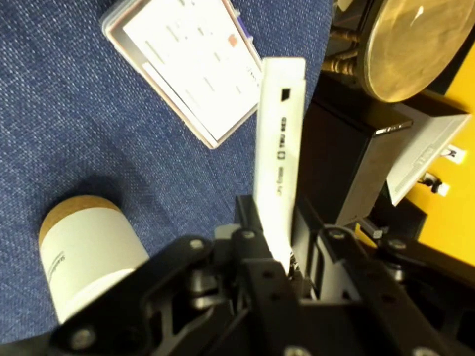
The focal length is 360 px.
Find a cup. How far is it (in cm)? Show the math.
Location: (92, 252)
Opposite edges: (45, 274), (124, 216)
Apparent size = sqrt((124 - 45)^2 + (274 - 216)^2) = 98 px
Real size ≈ 8.2 cm
Distance from the camera = focal length * real size / apparent size = 360 * 8.2 / 98 = 30.1 cm
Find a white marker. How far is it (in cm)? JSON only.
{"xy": [280, 133], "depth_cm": 14.7}
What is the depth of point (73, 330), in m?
0.08
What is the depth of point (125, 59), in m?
0.30
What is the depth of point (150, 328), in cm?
9.5
